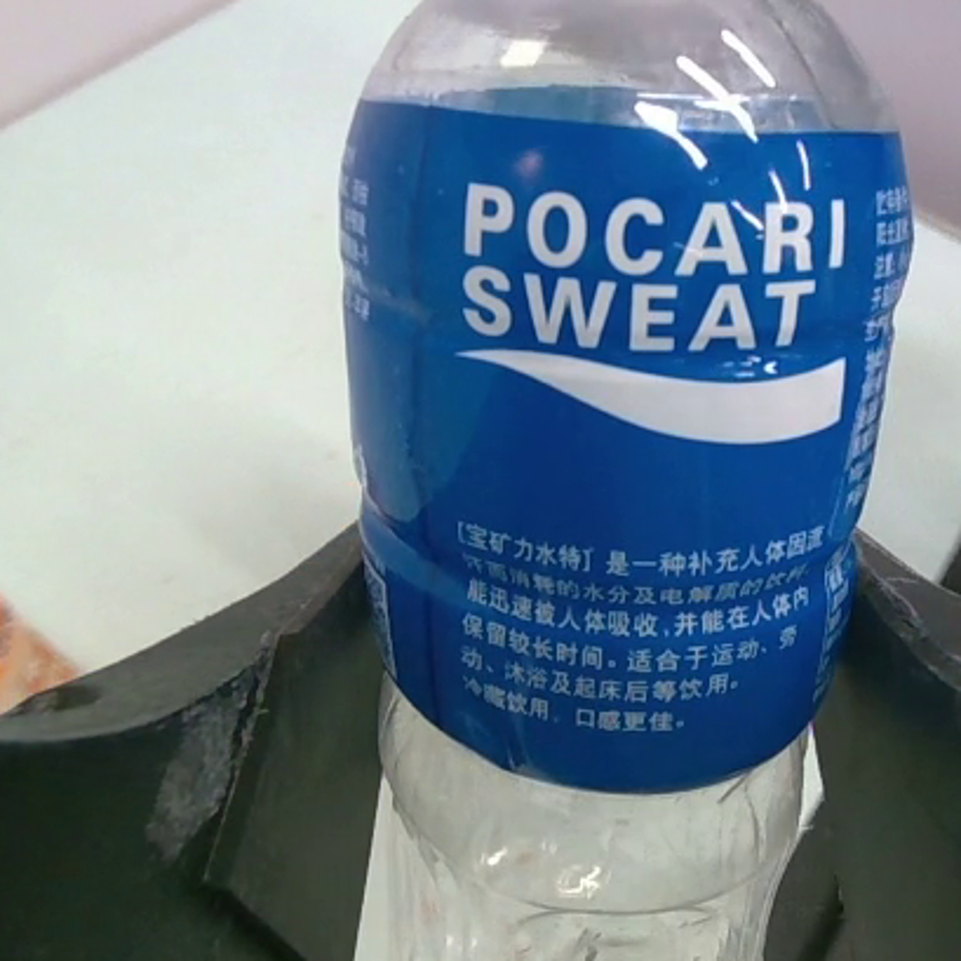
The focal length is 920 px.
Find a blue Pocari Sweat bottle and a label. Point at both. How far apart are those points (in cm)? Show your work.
Blue Pocari Sweat bottle: pixel (626, 205), depth ≈ 7.7 cm
Label: pixel (621, 327), depth ≈ 8.1 cm
Gap in the image plane ≈ 1.0 cm
Depth gap = 8.1 − 7.7 = 0.4 cm
Distance = √(gap in the image plane² + depth gap²) = √(1.0² + 0.4²) = 1.1 cm
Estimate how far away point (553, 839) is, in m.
0.11
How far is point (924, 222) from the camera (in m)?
0.69
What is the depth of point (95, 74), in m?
0.70
